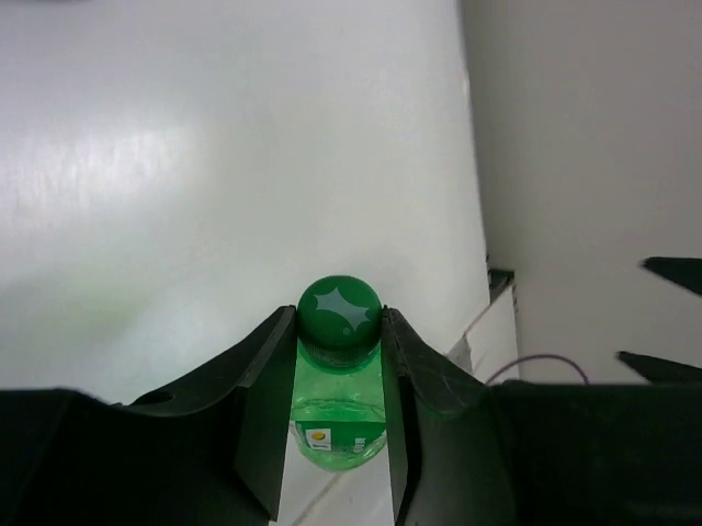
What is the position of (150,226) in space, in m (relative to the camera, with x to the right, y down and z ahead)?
(-0.157, -0.029, 0.328)

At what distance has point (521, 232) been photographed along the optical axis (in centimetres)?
82.3

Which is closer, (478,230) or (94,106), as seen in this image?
(94,106)

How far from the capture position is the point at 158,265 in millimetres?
334

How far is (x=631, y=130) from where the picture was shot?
0.65m

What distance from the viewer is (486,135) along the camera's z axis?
78.3 centimetres

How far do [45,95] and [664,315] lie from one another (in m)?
0.88

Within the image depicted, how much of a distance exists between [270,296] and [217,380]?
341 millimetres

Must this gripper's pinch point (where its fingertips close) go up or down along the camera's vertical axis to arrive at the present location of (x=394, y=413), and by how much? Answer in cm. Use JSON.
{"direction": "down", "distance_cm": 1.8}

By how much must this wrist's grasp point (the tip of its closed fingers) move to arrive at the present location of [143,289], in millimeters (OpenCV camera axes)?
(-155, 2, 177)

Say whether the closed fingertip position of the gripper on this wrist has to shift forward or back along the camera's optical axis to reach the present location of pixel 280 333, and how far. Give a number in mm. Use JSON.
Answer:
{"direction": "back", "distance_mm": 29}

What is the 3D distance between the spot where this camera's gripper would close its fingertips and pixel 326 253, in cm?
32.8

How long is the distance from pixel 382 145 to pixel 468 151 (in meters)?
0.24

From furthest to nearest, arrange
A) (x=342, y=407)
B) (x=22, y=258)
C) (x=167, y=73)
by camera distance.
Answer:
(x=167, y=73)
(x=22, y=258)
(x=342, y=407)

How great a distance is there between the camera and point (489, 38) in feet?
2.33

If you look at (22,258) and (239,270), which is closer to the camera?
(22,258)

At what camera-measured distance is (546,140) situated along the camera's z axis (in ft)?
2.38

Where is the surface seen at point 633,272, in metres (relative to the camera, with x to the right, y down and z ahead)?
(0.476, 0.015, 0.728)

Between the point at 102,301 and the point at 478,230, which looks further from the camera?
the point at 478,230

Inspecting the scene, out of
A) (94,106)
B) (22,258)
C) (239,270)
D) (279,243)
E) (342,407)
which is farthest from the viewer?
(279,243)

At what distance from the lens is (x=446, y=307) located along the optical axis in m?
0.69

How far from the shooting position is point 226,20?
0.37 m

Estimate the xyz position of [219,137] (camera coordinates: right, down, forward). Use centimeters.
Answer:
(-11.6, -10.8, 36.8)

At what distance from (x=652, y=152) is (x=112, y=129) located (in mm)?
710

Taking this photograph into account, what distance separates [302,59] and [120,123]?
20.1cm

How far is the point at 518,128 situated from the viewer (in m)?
0.74

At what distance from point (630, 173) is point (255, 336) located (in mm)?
740
